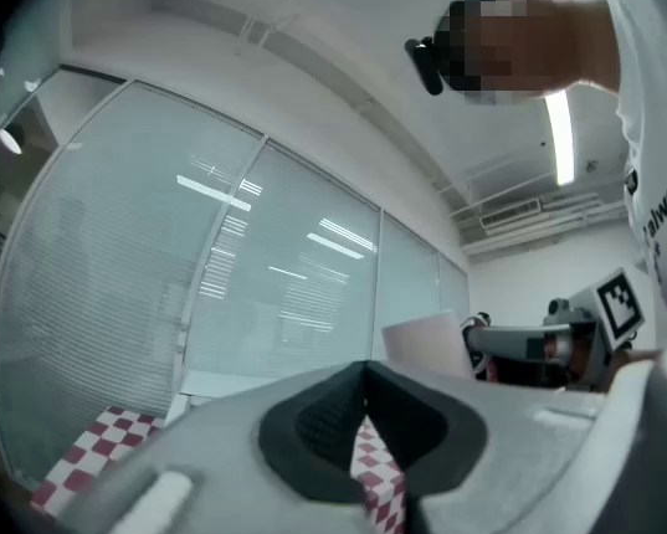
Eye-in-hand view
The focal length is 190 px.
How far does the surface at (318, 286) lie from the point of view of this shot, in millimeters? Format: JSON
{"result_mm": 1184}

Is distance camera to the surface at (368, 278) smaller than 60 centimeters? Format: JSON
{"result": false}

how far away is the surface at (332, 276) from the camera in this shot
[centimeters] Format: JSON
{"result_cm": 125.4}

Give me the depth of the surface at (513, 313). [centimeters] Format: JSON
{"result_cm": 204.2}

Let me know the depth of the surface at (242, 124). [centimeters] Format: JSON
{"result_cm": 106.0}

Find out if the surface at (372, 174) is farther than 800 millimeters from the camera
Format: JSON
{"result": true}

